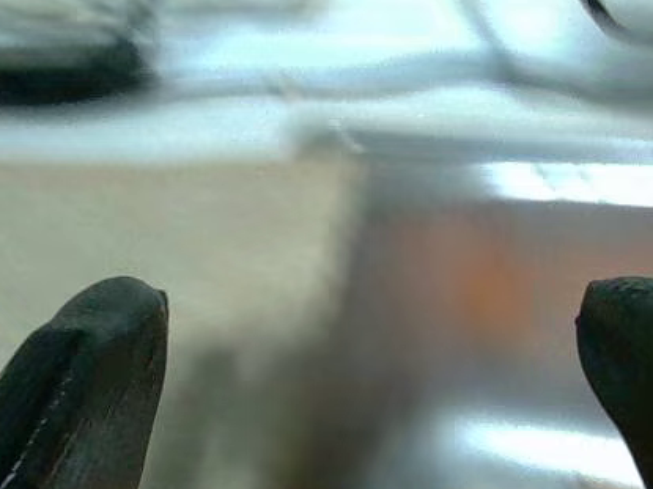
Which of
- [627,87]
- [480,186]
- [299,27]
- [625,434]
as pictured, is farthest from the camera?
[299,27]

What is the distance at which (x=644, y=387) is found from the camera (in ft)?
0.276

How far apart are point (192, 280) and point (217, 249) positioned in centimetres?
2.1

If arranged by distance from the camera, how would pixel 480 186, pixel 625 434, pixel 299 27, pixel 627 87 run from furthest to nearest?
pixel 299 27
pixel 627 87
pixel 480 186
pixel 625 434

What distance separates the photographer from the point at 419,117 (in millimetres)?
364

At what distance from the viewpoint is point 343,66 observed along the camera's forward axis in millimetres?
394

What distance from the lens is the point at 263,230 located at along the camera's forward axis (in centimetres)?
25.3

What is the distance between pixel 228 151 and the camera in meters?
0.344

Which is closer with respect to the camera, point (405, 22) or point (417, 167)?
point (417, 167)

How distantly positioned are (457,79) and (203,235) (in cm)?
20.3

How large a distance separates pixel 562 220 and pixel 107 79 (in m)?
0.289

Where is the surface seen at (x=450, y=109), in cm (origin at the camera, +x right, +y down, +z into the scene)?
(7.2, -7.9, 36.7)

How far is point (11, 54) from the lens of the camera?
1.373ft

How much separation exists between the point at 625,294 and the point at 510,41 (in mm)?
314

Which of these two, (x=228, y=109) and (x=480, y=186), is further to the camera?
(x=228, y=109)

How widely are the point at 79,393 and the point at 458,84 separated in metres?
0.348

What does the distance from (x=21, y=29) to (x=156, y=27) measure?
115 mm

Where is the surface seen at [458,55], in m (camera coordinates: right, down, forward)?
(0.079, -0.114, 0.379)

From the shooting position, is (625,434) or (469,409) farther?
(469,409)

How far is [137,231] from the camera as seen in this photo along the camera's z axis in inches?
10.13

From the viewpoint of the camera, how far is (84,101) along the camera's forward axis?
1.325 feet

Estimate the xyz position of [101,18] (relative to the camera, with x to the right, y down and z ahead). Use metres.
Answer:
(-0.150, -0.151, 0.420)

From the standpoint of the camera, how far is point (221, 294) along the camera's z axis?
22.0 cm
